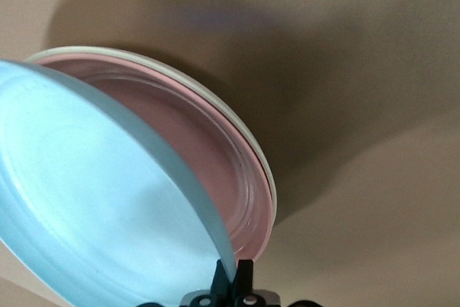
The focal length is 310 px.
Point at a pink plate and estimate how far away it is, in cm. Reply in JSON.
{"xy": [215, 169], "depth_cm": 20.1}
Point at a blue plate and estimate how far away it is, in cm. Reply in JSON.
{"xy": [88, 225], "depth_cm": 19.2}
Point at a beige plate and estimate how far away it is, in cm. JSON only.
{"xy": [164, 68], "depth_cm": 16.2}
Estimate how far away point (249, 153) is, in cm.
17.3
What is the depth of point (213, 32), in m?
0.169
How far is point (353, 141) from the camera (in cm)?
19.2
